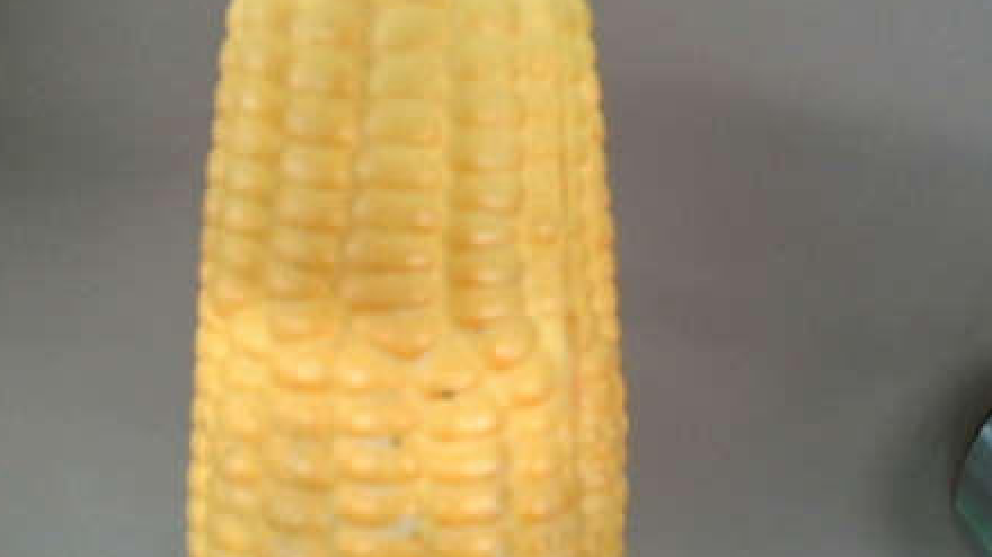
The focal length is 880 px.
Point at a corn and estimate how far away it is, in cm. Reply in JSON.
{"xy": [409, 436], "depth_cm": 8.7}
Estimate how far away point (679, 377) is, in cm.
57.2
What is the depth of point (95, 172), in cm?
52.7
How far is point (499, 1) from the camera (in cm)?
9.3
